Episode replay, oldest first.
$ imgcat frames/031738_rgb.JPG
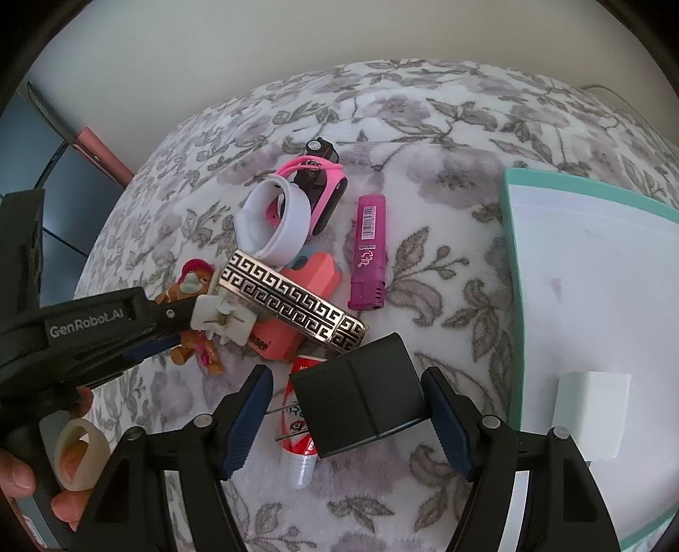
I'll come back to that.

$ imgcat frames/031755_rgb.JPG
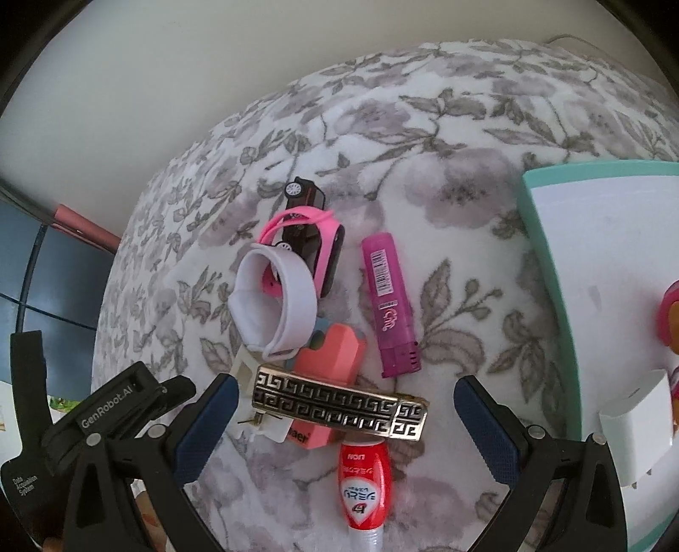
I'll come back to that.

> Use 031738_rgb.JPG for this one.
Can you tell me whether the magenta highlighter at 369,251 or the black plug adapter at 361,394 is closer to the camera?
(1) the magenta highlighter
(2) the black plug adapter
2
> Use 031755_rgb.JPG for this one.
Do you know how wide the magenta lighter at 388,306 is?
19 millimetres
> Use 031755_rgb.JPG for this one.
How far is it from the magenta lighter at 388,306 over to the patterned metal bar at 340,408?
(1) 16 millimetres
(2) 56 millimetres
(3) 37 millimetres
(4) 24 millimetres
2
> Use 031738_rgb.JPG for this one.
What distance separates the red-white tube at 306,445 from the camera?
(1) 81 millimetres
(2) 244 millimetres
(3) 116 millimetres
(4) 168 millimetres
3
